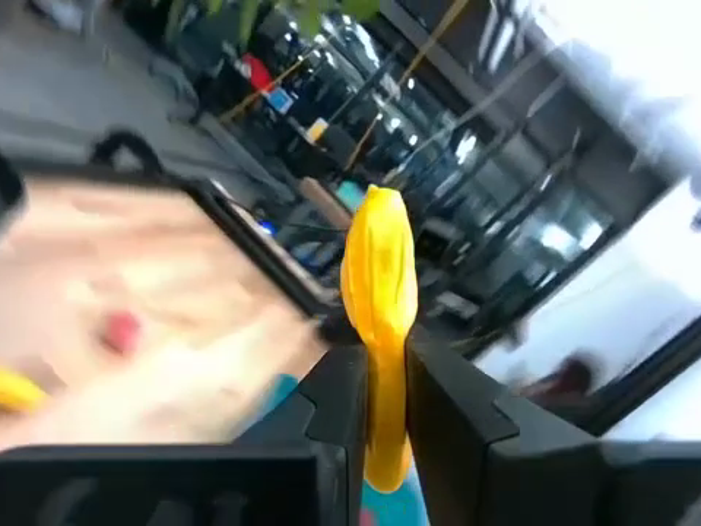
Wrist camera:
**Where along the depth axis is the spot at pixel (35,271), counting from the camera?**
15.4 inches

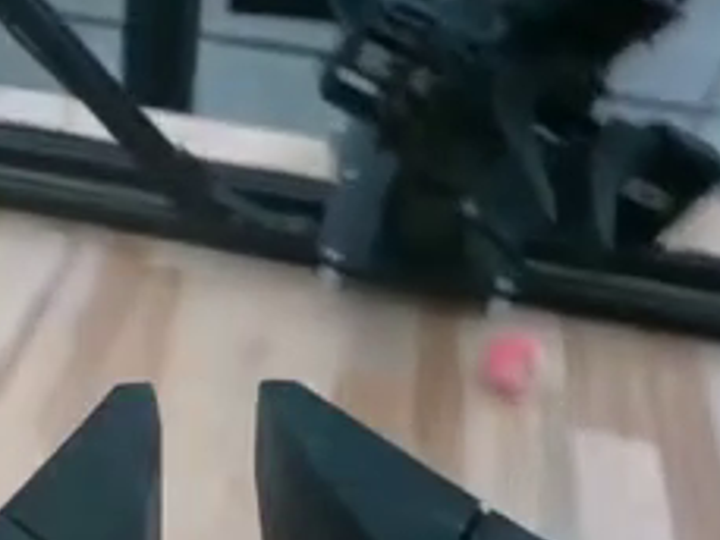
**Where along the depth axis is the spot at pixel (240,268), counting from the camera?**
26.4 inches

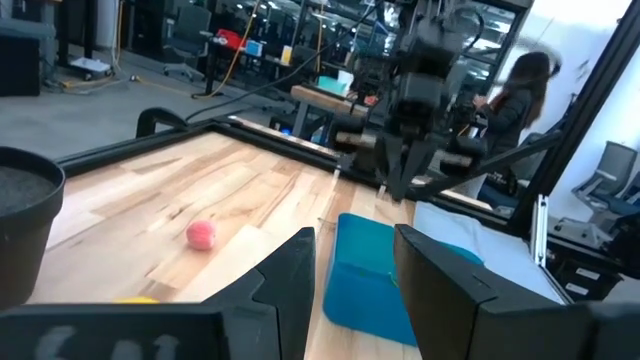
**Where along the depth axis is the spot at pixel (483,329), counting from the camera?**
2.2 inches

